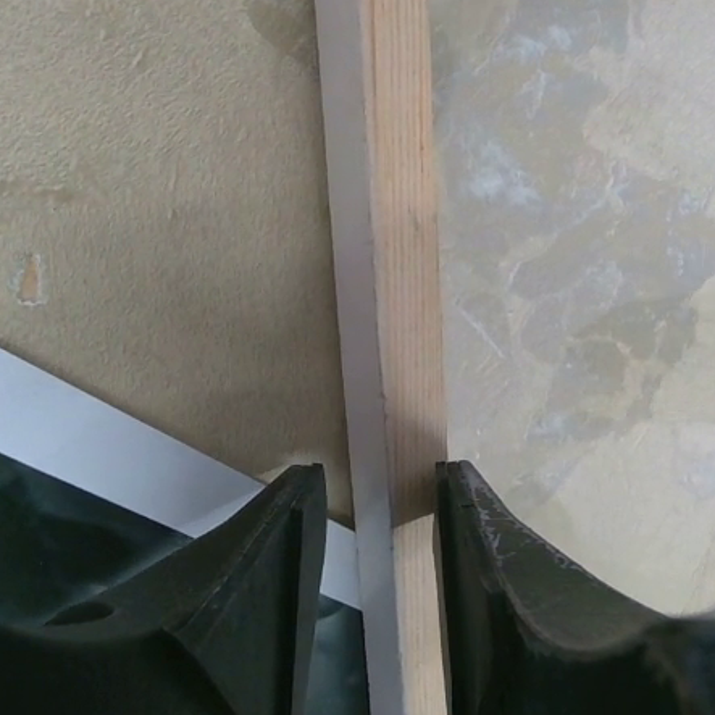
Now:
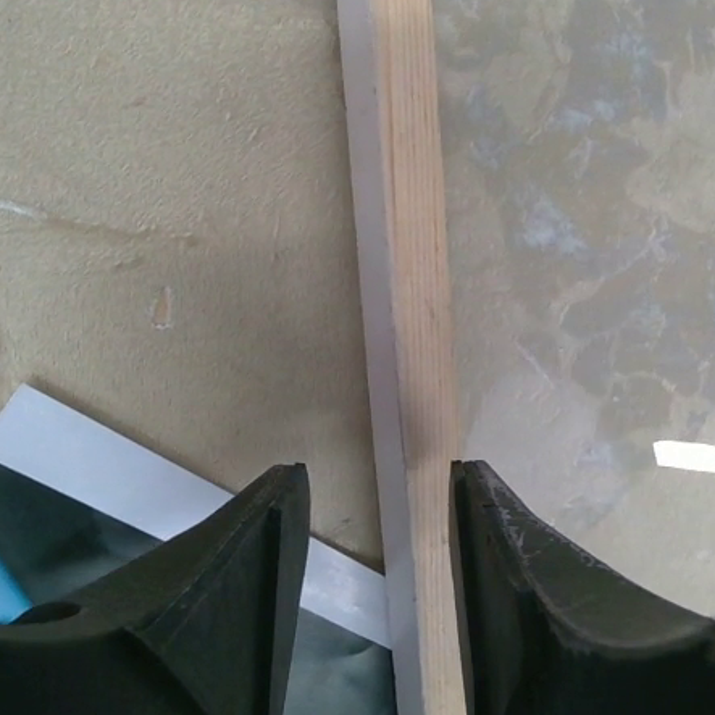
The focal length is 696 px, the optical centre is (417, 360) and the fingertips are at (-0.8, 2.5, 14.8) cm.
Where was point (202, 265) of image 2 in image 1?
[79, 226]
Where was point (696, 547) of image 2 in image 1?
[647, 515]
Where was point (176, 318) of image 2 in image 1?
[50, 292]
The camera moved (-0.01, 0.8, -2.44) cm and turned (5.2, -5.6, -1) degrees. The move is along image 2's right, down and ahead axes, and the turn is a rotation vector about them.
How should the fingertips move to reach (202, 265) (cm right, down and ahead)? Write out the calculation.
In image 1: (79, 226)
Lens distortion: small
Corrected for the turn = (79, 226) rotated by (-5.2, 5.6, 1) degrees = (165, 290)
Disparity in x = 165 - 202 = -37 px
Pixels from centre = 165 - 417 = -252 px
Depth = (focal length * move right - pixels from centre * move ahead) / disparity = (696 * (-0.01) - (-252) * (-2.44)) / (-37) = (-6.96 - 614.88) / (-37) = -621.84 / (-37) = 16.8 cm
Right of the camera = (x - centre x) * depth / focal length = (202 - 417) * 16.8 / 696 = -5.2 cm
Down from the camera = (y - centre y) * depth / focal length = (265 - 360) * 16.8 / 696 = -2.3 cm
From the fingertips = (right, down, depth) - fingertips = (-5.2, -2.3, 16.8) - (-0.8, 2.5, 14.8) = (-4.4, -4.8, 2.0) cm
Between the fingers? no
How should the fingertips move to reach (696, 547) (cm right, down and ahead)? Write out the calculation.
In image 1: (647, 515)
Lens distortion: small
Corrected for the turn = (647, 515) rotated by (-5.2, 5.6, 1) degrees = (729, 595)
Disparity in y = 595 - 547 = 48 px
Pixels from centre = 595 - 360 = 235 px
Depth = (focal length * move down - pixels from centre * move ahead) / disparity = (696 * 0.8 - 235 * (-2.44)) / 48 = (556.8 - (-573.4)) / 48 = 1130.2 / 48 = 23.5 cm
Right of the camera = (x - centre x) * depth / focal length = (696 - 417) * 23.5 / 696 = 9.4 cm
Down from the camera = (y - centre y) * depth / focal length = (547 - 360) * 23.5 / 696 = 6.3 cm
From the fingertips = (right, down, depth) - fingertips = (9.4, 6.3, 23.5) - (-0.8, 2.5, 14.8) = (10.2, 3.8, 8.7) cm
Between the fingers? no
